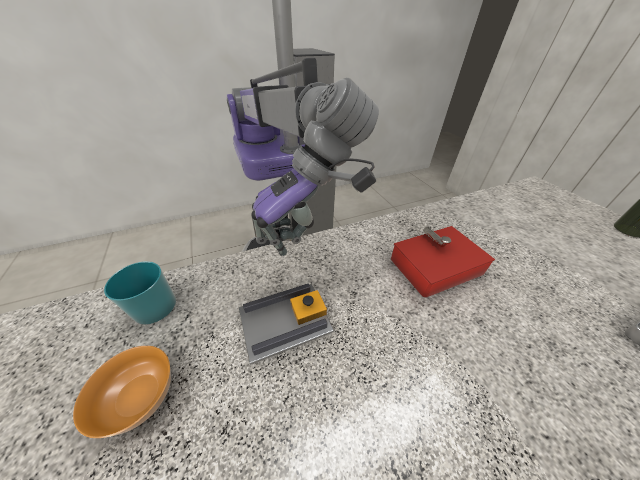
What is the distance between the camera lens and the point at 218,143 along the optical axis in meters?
1.92

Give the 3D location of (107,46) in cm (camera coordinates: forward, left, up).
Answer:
(138.8, 120.5, 109.7)

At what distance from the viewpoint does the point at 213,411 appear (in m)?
0.37

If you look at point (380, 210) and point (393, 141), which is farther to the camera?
point (393, 141)

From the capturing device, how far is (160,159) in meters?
1.84

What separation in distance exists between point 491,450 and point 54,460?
0.60 meters

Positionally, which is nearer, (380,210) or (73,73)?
(73,73)

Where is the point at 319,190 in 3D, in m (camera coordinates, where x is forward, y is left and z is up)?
(1.179, 0.002, 0.238)

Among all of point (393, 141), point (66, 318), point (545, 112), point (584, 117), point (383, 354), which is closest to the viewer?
point (383, 354)

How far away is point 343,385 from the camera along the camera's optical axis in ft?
1.32

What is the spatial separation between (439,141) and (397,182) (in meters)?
1.56

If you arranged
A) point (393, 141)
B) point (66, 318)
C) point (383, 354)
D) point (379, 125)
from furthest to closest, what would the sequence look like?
point (393, 141) → point (379, 125) → point (66, 318) → point (383, 354)

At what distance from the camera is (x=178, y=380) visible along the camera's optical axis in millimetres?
404

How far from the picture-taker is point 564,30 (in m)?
1.51

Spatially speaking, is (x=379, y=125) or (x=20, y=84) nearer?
(x=20, y=84)

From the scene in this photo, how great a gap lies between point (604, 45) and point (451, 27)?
1087 mm

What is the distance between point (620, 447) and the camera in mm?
345

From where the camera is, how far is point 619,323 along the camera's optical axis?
1.603 feet

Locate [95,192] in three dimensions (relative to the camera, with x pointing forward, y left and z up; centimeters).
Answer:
(180.9, 165.9, 35.1)

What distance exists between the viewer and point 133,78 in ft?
4.95

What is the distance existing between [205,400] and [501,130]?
2.56 m

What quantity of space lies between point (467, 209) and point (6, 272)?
2.83 meters

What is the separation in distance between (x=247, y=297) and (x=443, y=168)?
10.243ft
